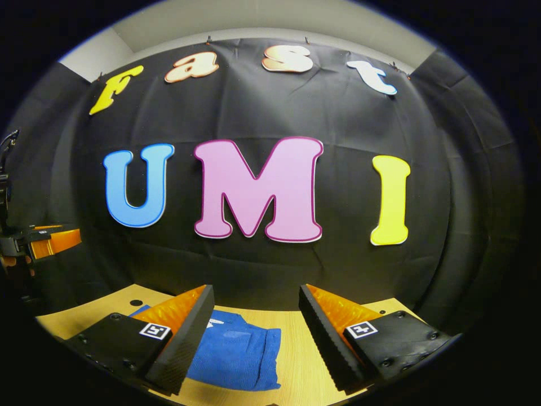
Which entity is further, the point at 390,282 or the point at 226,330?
the point at 390,282

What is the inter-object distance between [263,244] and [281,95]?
1.673ft

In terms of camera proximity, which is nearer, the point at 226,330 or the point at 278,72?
the point at 226,330

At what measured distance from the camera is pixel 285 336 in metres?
0.38

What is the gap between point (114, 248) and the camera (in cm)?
50.1

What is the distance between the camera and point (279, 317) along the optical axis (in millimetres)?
489

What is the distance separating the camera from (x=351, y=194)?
1.495 feet

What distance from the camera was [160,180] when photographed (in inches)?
18.66

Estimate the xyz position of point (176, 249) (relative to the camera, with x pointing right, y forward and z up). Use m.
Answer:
(-0.294, 0.496, -0.166)

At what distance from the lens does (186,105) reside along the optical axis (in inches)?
19.01

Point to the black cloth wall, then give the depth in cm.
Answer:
[255, 270], 49.4 cm

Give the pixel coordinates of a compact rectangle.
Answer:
(238, 352)

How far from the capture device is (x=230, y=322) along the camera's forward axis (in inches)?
17.04

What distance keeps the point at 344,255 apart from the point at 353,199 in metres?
0.18

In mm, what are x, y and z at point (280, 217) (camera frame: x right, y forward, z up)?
(27, 466, -42)

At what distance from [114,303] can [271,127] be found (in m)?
0.88

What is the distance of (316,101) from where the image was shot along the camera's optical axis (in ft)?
1.55

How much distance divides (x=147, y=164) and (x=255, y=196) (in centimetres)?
37.3
